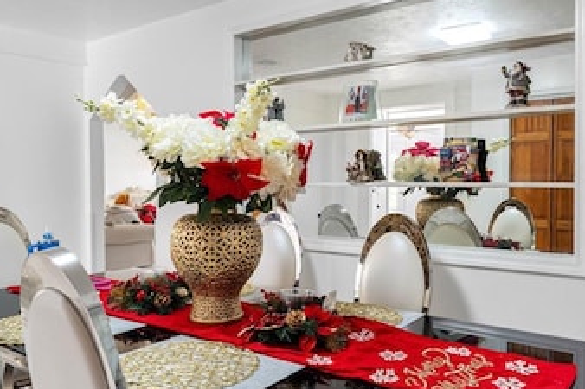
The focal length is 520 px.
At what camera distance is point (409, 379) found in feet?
3.92

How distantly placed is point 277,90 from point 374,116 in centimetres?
81

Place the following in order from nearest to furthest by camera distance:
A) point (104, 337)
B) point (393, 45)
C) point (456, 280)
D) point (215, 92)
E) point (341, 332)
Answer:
point (104, 337) < point (341, 332) < point (456, 280) < point (393, 45) < point (215, 92)

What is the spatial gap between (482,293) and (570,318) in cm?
37

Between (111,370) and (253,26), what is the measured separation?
8.92ft

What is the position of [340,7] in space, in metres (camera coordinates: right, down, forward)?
(0.27, -1.05, 2.85)

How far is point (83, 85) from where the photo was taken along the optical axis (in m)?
4.65

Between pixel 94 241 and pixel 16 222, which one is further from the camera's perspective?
pixel 94 241

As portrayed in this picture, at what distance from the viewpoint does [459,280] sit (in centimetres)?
246

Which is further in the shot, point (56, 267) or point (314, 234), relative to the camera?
point (314, 234)

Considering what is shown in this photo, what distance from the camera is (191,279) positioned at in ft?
5.23

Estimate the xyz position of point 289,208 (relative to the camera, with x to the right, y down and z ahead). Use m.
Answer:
(-0.01, 0.08, 3.37)

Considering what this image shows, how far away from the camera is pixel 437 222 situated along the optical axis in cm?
274

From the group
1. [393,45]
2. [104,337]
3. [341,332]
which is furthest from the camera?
[393,45]

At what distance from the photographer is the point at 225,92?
3.40 metres

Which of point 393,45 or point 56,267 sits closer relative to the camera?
point 56,267

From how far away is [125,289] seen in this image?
1.88m

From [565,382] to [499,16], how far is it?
6.19ft

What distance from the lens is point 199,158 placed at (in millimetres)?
1421

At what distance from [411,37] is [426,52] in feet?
0.80

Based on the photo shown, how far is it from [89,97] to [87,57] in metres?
0.37

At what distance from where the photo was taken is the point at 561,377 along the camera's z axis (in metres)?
1.20

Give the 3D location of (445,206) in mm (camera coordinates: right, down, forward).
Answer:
(805, 58, 2722)
